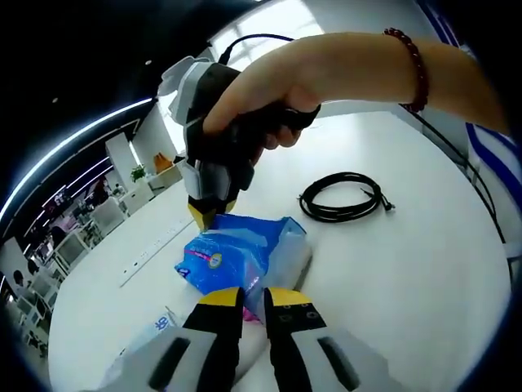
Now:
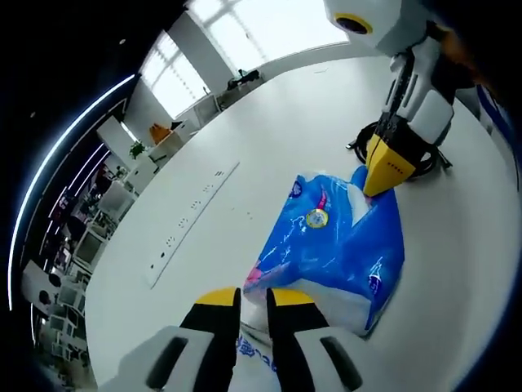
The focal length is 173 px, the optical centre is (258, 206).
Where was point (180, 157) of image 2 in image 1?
[172, 191]
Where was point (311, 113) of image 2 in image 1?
[285, 167]
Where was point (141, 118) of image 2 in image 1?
[149, 143]
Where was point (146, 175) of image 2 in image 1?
[141, 200]
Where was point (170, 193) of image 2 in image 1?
[156, 219]
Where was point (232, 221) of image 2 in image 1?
hidden
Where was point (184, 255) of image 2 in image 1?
[151, 266]
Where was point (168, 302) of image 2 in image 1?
[129, 298]
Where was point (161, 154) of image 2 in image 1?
[160, 185]
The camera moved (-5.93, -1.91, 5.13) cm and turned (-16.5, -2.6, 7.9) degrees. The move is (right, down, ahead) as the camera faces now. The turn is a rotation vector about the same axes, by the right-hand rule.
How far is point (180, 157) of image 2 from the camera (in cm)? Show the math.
Same point in image 1: (172, 191)
Lens distortion: too large to triangulate
Depth by eye ≈ 69.5 cm
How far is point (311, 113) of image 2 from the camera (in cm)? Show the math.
Same point in image 1: (285, 167)
Lens distortion: too large to triangulate
Depth by eye ≈ 35.8 cm
